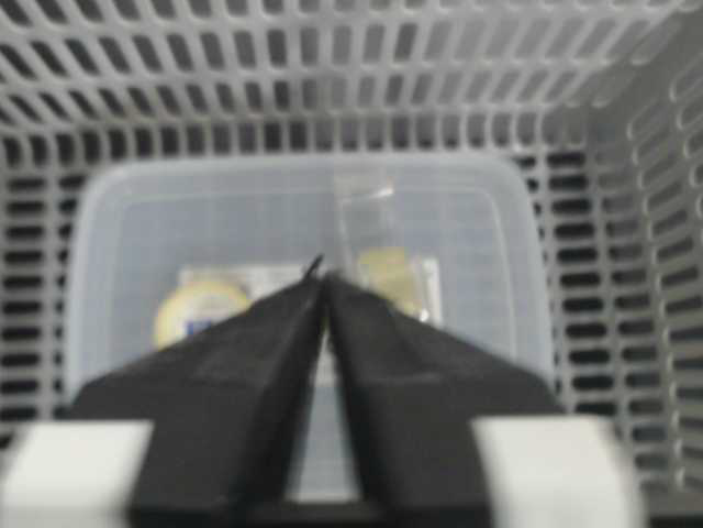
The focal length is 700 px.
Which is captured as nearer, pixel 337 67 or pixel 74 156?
pixel 337 67

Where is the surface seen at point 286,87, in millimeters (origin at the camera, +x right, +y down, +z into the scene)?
(-28, -93, 377)

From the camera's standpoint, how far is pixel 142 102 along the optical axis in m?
0.380

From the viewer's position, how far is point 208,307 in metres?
0.298

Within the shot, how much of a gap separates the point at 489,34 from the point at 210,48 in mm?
137

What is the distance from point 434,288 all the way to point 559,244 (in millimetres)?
122

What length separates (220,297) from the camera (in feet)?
0.972

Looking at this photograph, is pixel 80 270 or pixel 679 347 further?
pixel 679 347

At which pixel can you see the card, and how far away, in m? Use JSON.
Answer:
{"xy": [387, 277], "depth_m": 0.279}

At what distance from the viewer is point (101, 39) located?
331 mm

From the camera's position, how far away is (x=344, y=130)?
0.411 meters

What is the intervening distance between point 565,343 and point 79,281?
0.254 m

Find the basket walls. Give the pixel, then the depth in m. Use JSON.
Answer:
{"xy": [330, 66], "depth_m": 0.352}

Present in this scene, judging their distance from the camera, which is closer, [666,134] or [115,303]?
[115,303]

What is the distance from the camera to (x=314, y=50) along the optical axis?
0.351 m

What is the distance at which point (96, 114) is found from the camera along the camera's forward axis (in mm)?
391

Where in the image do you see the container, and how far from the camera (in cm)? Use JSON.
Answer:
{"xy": [473, 220], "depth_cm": 31.8}

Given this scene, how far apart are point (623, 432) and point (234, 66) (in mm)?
283

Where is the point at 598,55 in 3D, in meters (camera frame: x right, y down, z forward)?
(0.132, -0.103, 0.353)

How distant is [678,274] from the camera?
0.362 metres
